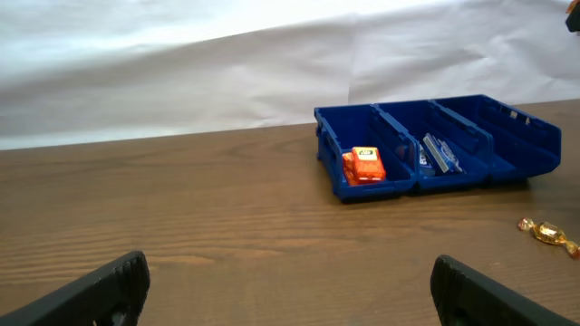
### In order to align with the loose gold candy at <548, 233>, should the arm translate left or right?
right

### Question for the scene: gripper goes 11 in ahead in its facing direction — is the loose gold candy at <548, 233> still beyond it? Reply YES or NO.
NO

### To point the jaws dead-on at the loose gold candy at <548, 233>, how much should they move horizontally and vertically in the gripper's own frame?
11.0 in right, then 5.4 in down

